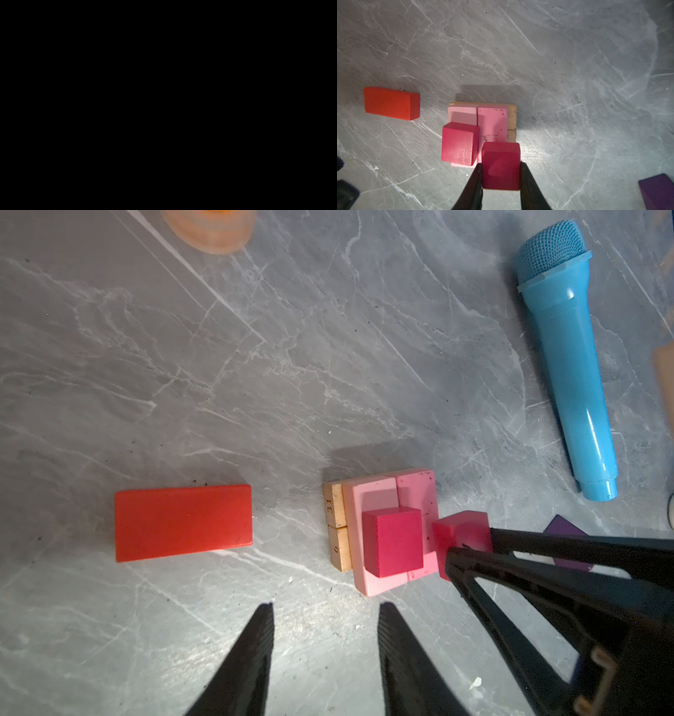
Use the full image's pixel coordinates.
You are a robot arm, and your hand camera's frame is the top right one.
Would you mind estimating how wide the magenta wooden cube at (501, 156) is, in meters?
0.028 meters
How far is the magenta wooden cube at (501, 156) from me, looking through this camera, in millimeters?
88 millimeters
